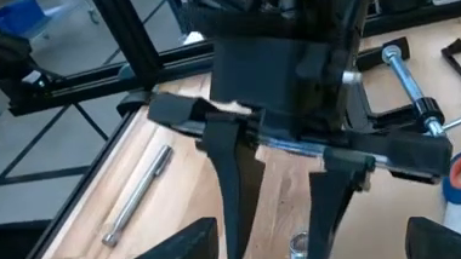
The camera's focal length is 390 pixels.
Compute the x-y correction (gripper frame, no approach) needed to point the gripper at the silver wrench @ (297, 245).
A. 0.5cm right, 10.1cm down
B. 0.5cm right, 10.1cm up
A
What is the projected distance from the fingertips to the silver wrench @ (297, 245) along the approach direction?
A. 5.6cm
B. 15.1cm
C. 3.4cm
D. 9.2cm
B
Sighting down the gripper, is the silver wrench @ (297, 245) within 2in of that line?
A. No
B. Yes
A
